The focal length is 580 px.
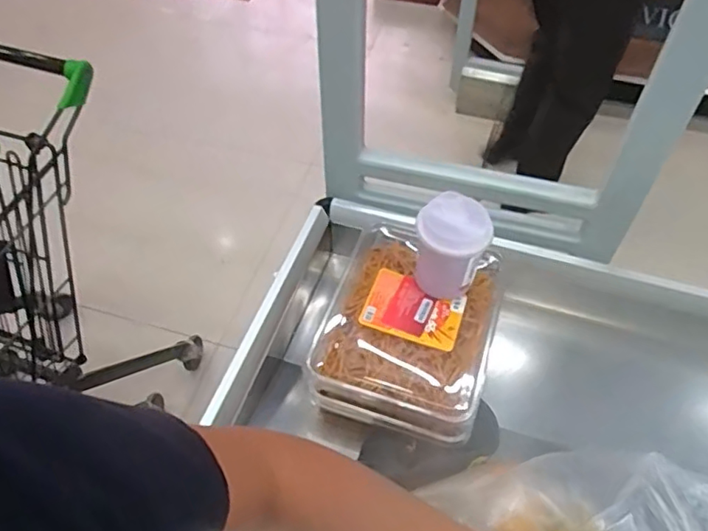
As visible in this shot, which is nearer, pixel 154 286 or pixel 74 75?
pixel 74 75

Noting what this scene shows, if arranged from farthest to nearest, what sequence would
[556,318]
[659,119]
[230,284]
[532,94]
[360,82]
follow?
[230,284] > [532,94] > [556,318] > [360,82] > [659,119]

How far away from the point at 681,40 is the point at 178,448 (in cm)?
61.0

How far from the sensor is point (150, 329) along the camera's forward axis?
1.74m

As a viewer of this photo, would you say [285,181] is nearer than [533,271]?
No

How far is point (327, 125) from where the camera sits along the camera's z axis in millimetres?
796

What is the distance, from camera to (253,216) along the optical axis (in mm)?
2118

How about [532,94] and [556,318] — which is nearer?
[556,318]

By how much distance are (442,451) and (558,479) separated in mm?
197

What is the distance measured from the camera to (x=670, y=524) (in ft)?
1.43

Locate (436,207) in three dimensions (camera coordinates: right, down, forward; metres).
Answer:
(0.099, -0.069, 0.694)

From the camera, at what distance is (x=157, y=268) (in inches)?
77.77

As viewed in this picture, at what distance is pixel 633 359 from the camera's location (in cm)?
87.5

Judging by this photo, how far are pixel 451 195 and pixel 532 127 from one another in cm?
134.3

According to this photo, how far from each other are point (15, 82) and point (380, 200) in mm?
630

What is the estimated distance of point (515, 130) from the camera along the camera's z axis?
6.353ft

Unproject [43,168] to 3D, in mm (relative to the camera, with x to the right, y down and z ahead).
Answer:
(-495, -155, 924)

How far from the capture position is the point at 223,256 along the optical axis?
81.76 inches

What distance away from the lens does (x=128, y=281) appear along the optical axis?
1.96 meters

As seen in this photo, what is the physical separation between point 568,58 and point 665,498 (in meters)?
1.58

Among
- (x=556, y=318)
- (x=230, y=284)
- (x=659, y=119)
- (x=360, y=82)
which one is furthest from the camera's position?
(x=230, y=284)

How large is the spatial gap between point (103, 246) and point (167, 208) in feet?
0.80

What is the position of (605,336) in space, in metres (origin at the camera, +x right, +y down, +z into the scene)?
(0.379, 0.107, 0.872)
